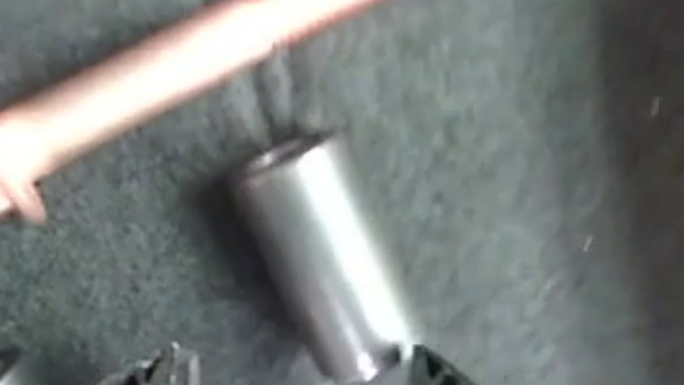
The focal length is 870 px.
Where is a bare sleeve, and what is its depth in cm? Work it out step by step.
Position in the image: (323, 254)
Endpoints: (278, 148), (383, 368)
Apparent size = sqrt((383 - 278)^2 + (368 - 148)^2) = 244 px
Real size: about 3.5 cm
Depth = focal length * real size / apparent size = 870 * 3.5 / 244 = 12.5 cm
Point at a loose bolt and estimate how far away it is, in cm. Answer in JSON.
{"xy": [174, 68], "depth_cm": 11.4}
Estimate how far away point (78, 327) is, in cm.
12.8
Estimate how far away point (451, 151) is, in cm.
13.1
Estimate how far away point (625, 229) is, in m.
0.140
